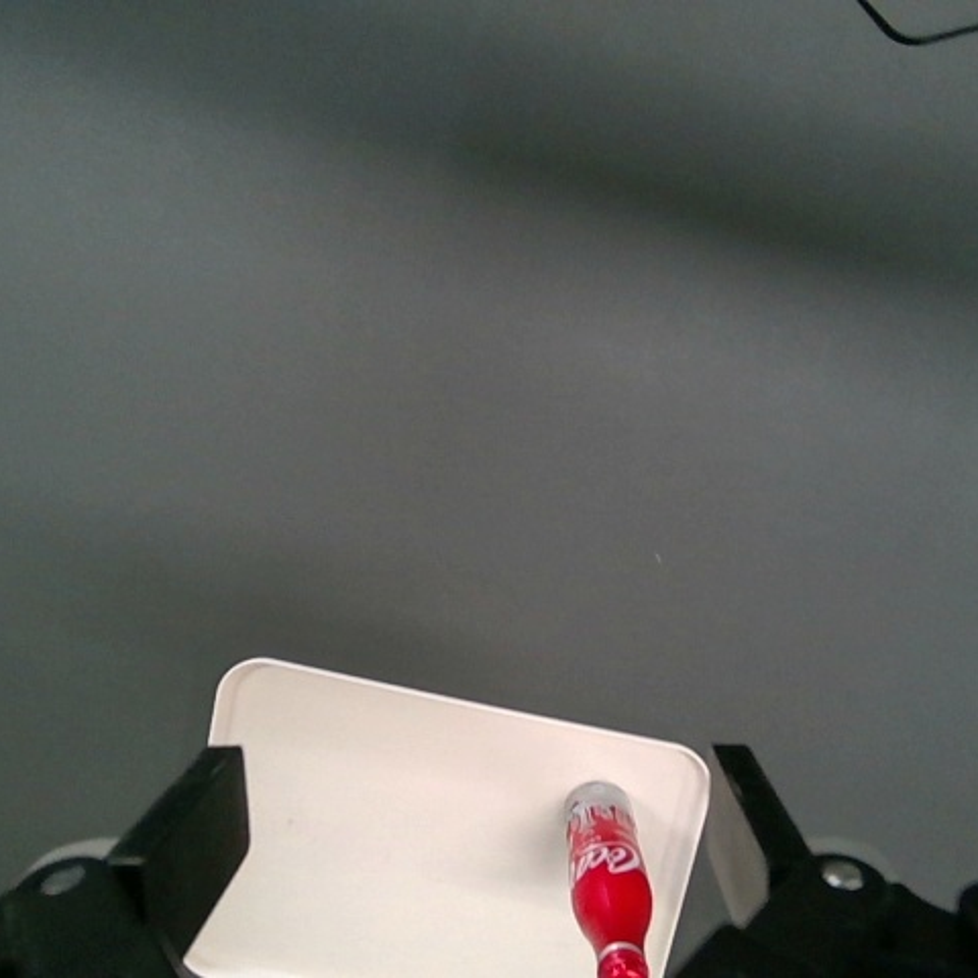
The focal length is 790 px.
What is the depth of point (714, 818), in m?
0.140
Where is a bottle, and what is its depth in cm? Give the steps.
Pixel: (606, 866)
Edges: (571, 882), (646, 878)
Size in pixels = √((646 - 571)² + (882 - 878)²) = 75 px
Real size ≈ 4.7 cm
Depth = focal length · real size / size in pixels = 790 · 4.7 / 75 = 49.5 cm
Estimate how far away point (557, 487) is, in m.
0.578
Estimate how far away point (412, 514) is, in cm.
57.8
